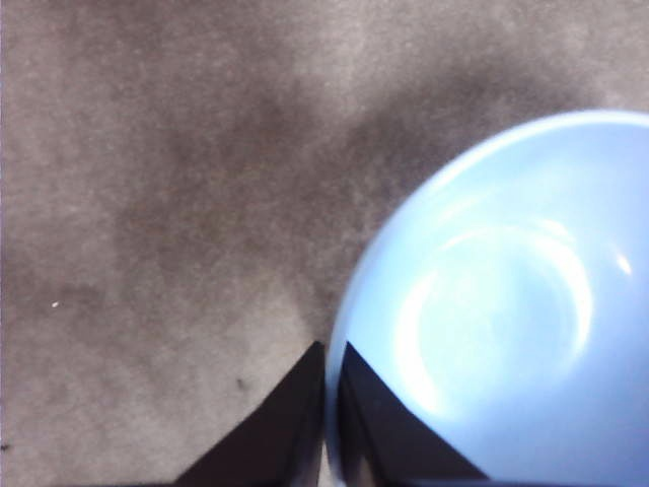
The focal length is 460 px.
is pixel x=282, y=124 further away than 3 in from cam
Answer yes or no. Yes
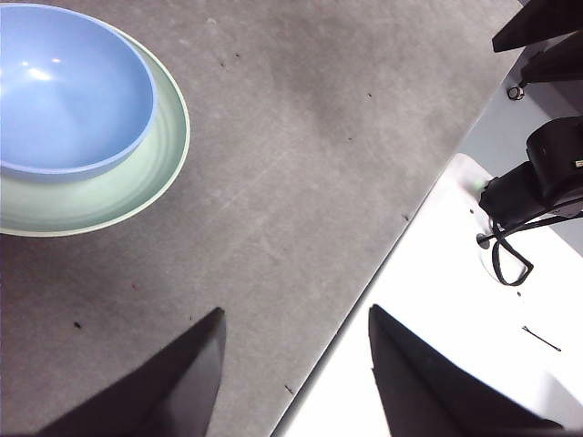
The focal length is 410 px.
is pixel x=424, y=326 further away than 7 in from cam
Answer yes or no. Yes
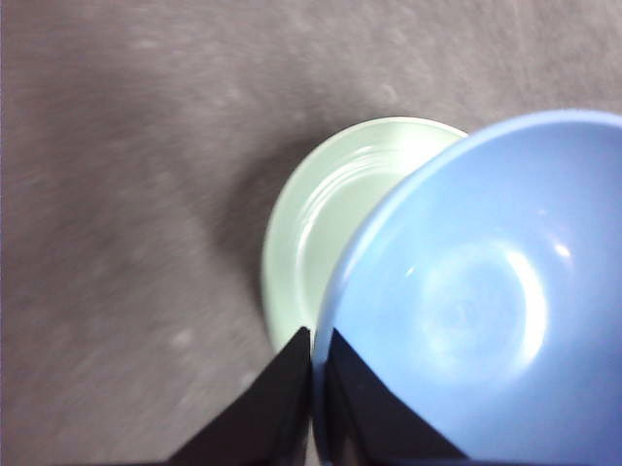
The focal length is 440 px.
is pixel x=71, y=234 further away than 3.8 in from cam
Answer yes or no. Yes
